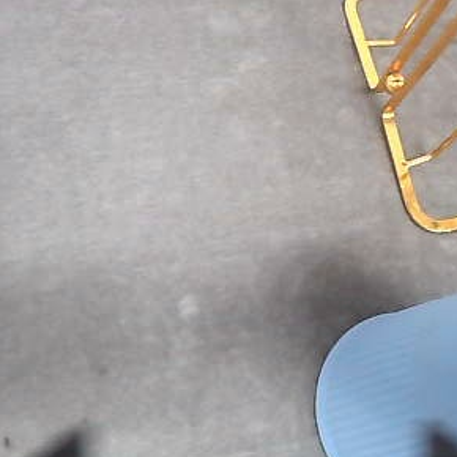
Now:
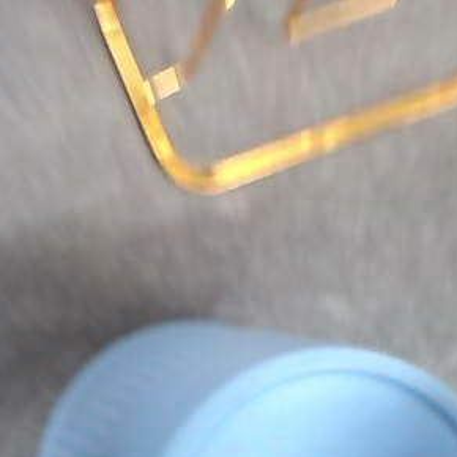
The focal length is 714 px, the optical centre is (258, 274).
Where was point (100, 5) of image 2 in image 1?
[387, 112]
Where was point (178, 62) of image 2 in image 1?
[428, 153]
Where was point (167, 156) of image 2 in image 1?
[413, 207]
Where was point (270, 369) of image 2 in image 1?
out of view
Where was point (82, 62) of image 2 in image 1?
[369, 143]
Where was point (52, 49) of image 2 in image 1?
[353, 133]
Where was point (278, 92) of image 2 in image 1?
out of view
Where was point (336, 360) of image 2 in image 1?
out of view
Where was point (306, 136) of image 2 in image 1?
out of view
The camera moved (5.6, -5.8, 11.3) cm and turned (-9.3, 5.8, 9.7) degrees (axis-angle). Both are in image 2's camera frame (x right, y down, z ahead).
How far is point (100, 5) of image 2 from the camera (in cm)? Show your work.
Match in image 1: (387, 112)
Lens distortion: small
Corrected for the turn = (387, 112) rotated by (9.3, -5.8, -9.7) degrees = (278, -27)
Disparity in x = 278 - 100 = 178 px
Pixels from centre = 278 - 258 = 20 px
Depth = (focal length * move right - pixels from centre * move ahead) / disparity = (714 * 5.6 - 20 * 11.3) / 178 = (3998.4 - 226) / 178 = 3772.4 / 178 = 21.2 cm
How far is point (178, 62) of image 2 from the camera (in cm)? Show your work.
Match in image 1: (428, 153)
Lens distortion: small
Corrected for the turn = (428, 153) rotated by (9.3, -5.8, -9.7) degrees = (326, 11)
Disparity in x = 326 - 178 = 148 px
Pixels from centre = 326 - 258 = 68 px
Depth = (focal length * move right - pixels from centre * move ahead) / disparity = (714 * 5.6 - 68 * 11.3) / 148 = (3998.4 - 768.4) / 148 = 3230 / 148 = 21.8 cm
